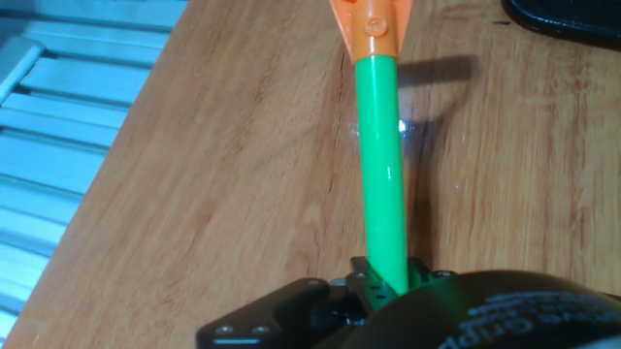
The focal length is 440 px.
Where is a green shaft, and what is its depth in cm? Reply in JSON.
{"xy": [375, 68], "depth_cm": 17.1}
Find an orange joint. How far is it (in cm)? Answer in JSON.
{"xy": [372, 19], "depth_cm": 17.2}
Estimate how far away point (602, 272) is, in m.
0.260
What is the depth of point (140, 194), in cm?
34.4
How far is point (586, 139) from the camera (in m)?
0.299
